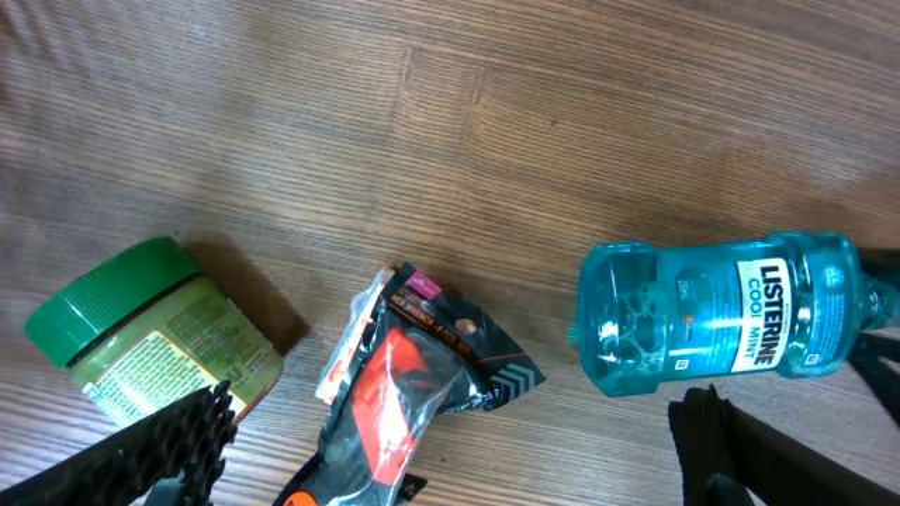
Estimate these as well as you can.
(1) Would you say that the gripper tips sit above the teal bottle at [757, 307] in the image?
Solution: no
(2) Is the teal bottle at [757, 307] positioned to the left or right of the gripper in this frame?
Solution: right
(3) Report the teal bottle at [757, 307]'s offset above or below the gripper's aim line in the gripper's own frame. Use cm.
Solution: down: 2.8
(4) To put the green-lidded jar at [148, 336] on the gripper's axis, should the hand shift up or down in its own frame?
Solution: down
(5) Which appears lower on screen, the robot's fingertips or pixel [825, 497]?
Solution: pixel [825, 497]
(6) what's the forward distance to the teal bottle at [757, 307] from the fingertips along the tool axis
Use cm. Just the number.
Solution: 8.6
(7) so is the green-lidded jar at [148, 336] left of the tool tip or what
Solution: yes
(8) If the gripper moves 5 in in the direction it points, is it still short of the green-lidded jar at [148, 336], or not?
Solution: no
